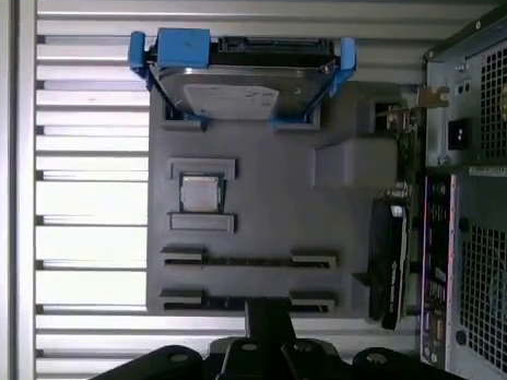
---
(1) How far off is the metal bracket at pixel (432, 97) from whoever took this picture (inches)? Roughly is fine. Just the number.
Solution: 10
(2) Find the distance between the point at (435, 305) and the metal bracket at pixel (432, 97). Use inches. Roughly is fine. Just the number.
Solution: 7
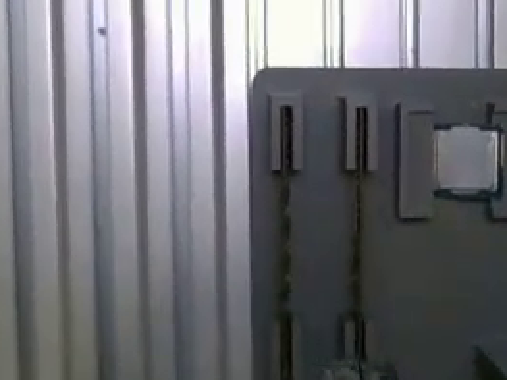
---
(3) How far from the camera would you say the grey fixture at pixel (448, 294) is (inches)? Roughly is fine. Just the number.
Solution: 15
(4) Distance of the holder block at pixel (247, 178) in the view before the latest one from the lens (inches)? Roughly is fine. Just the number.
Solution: 15
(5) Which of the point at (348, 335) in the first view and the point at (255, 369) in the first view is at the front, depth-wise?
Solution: point at (255, 369) in the first view
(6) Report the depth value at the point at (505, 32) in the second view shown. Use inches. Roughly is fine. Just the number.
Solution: 15
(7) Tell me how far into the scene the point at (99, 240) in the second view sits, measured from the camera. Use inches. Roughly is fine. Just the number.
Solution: 16
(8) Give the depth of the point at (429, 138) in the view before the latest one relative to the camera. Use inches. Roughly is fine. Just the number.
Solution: 15
